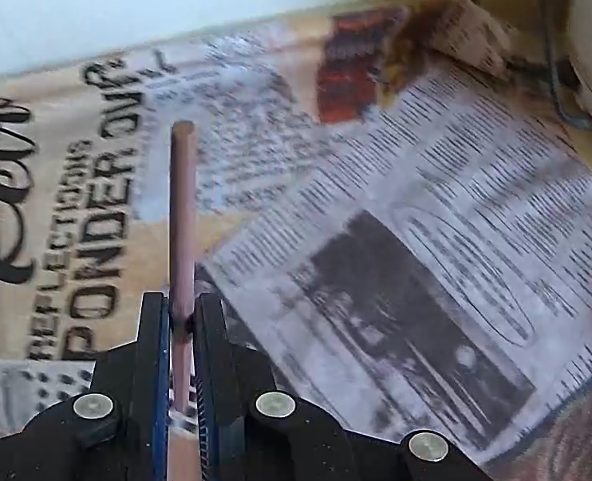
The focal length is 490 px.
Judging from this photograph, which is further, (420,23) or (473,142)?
(420,23)

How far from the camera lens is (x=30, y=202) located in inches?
15.29

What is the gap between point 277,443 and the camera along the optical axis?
7.8cm

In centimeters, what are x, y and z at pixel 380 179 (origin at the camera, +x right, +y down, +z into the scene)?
(6.3, -4.3, 35.9)

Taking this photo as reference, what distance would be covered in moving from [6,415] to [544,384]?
35.6 cm

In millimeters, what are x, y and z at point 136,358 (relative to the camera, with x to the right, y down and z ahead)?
(-31, 24, 92)

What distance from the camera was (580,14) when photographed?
1.055 feet

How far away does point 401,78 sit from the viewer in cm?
40.9

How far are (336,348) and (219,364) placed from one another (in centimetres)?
21.4

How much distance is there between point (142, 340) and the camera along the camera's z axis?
0.098 m

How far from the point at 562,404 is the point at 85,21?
475 millimetres

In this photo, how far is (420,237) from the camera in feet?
1.078

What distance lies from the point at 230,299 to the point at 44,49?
11.78 inches

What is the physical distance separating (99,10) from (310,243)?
27.2 centimetres

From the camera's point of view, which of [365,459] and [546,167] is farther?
[546,167]

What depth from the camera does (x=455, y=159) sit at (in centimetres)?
36.1

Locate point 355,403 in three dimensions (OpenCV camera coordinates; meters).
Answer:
(0.039, 0.096, 0.282)

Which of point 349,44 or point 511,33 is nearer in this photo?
point 511,33

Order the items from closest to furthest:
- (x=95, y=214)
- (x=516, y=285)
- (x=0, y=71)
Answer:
(x=516, y=285) → (x=95, y=214) → (x=0, y=71)

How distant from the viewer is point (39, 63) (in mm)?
407

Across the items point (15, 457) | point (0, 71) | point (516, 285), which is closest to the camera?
point (15, 457)

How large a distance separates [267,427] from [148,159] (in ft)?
1.161

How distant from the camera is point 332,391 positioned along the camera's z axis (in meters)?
0.287
